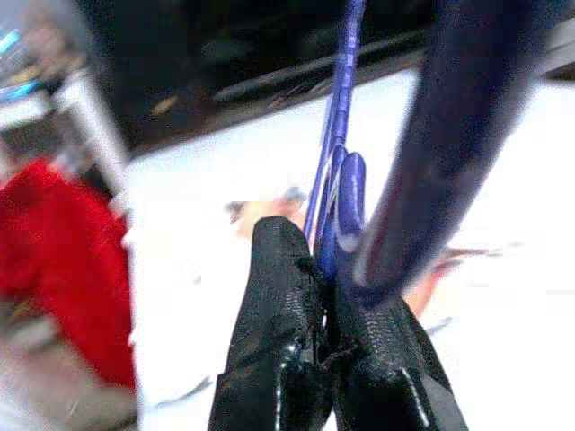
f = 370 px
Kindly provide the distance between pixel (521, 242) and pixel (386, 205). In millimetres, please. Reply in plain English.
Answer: The distance from pixel (521, 242) to pixel (386, 205) is 268 mm.
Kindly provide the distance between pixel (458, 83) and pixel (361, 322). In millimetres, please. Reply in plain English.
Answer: The distance from pixel (458, 83) to pixel (361, 322) is 42 mm.
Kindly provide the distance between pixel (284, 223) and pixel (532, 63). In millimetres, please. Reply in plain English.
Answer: The distance from pixel (284, 223) to pixel (532, 63) is 60 mm.
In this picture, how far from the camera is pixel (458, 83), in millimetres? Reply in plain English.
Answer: Pixel (458, 83) has a depth from the camera of 44 mm.
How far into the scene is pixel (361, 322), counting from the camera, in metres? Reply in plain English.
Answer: Seen from the camera, pixel (361, 322) lies at a depth of 0.065 m.
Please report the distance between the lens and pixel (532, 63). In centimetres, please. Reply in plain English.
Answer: From the lens, pixel (532, 63) is about 4.4 cm away.
